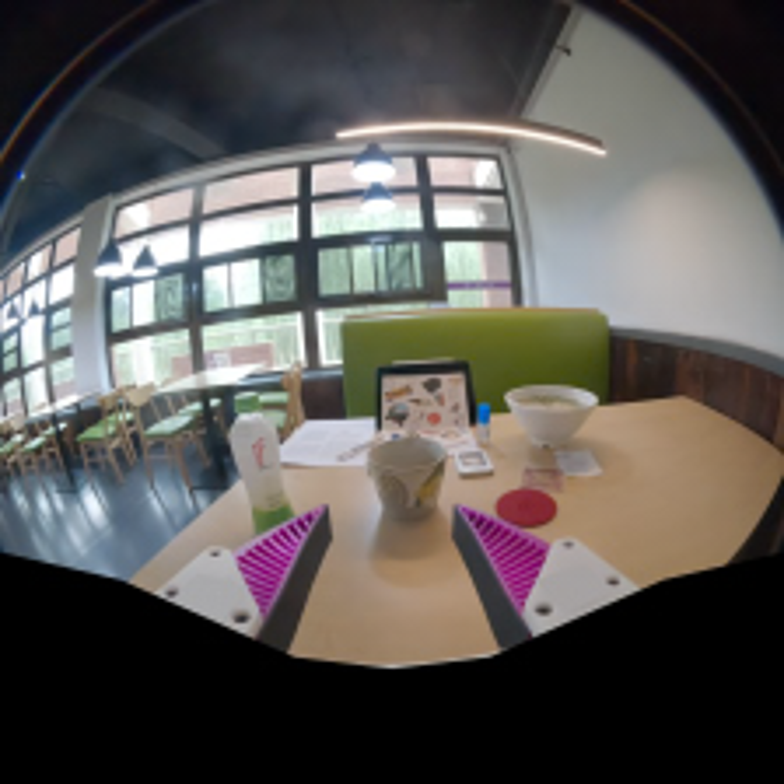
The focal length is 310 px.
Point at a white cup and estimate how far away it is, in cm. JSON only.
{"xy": [411, 477], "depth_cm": 36.0}
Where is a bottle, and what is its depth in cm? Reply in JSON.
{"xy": [260, 470], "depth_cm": 32.2}
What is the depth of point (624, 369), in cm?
114.8
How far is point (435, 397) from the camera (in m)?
0.78
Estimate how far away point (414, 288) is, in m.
3.13
